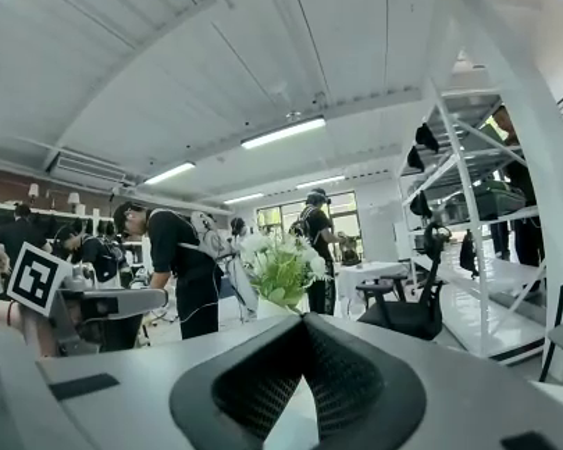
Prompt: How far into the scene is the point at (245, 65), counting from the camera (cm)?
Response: 183.9 centimetres.

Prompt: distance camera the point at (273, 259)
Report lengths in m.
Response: 0.389 metres.

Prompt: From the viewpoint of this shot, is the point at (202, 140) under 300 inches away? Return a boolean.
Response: True

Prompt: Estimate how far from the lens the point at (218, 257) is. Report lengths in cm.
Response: 137.7 centimetres.

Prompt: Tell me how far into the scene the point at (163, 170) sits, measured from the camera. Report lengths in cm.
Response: 369.9 centimetres.

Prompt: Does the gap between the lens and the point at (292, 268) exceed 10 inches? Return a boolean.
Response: True

